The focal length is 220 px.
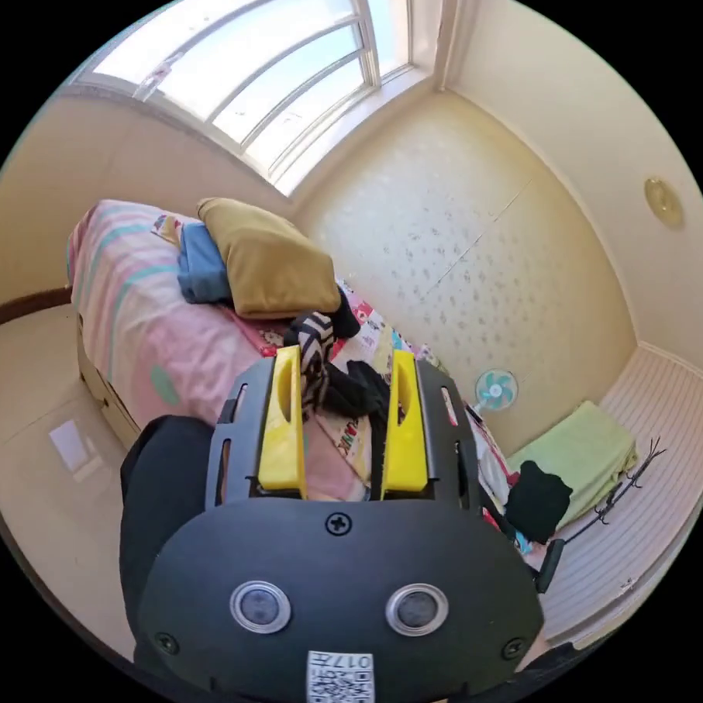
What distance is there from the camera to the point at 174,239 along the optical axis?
1.273 ft

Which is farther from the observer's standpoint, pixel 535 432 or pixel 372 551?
pixel 535 432

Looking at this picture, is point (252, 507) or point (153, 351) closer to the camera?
point (252, 507)

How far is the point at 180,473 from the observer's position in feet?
0.555

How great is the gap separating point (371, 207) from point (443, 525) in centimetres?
199.1

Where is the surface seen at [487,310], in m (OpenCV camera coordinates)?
(1.173, -0.358, 1.665)

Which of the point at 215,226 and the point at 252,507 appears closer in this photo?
the point at 252,507

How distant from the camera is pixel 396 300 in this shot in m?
1.804

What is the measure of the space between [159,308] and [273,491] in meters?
0.361

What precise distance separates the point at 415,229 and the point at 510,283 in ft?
3.093

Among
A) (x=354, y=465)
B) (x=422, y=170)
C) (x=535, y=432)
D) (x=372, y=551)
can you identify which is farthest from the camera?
(x=535, y=432)

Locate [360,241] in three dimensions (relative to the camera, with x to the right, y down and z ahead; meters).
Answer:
(0.079, -0.924, 1.706)

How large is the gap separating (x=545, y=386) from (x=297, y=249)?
2533 millimetres

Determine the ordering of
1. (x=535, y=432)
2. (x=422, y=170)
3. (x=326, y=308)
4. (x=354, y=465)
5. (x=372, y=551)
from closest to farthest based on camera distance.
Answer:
(x=372, y=551), (x=354, y=465), (x=326, y=308), (x=422, y=170), (x=535, y=432)

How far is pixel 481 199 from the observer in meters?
1.366

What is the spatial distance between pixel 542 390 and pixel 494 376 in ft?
2.589

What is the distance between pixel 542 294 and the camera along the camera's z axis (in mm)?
1496

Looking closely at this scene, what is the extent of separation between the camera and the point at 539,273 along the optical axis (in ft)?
4.750

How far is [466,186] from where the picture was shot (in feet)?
4.462

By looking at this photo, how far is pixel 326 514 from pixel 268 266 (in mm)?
411

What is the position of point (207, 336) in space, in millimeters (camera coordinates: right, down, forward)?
(-230, -24, 304)

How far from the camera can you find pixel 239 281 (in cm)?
34.3

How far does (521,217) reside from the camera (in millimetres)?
1331
